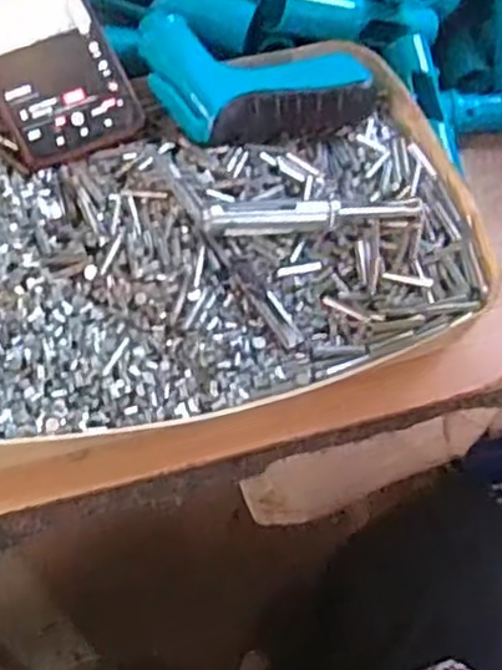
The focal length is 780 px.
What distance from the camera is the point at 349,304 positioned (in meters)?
0.447

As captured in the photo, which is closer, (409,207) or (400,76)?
(409,207)

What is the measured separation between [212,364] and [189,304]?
3.6cm

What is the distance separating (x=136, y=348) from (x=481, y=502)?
13.15 inches

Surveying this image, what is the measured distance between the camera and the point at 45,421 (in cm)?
37.4

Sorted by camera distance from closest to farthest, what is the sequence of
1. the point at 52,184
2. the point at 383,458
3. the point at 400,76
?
the point at 52,184 < the point at 400,76 < the point at 383,458

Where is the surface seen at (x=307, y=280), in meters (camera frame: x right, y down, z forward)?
(0.030, -0.029, 0.448)

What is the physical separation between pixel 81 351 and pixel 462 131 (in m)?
0.316

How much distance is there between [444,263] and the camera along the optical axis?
0.468 m

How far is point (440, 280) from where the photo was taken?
18.29 inches

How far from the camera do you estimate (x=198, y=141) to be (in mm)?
469

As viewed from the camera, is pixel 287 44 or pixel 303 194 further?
pixel 287 44

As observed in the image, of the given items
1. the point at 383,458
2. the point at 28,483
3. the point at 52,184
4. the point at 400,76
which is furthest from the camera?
the point at 383,458

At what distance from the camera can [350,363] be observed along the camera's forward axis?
419 millimetres

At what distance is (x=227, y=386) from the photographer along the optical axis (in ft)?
1.318

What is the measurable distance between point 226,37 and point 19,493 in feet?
1.026

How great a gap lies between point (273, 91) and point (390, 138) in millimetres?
88

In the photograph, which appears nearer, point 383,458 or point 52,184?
point 52,184

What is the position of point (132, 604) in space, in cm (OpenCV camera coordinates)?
(-14.7, 33.3, 93.5)

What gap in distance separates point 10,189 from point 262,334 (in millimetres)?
166

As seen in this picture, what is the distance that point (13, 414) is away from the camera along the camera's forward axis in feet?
1.219

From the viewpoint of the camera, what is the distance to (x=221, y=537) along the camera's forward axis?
993mm

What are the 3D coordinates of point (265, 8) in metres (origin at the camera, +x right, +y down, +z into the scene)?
(0.007, -0.207, 0.521)
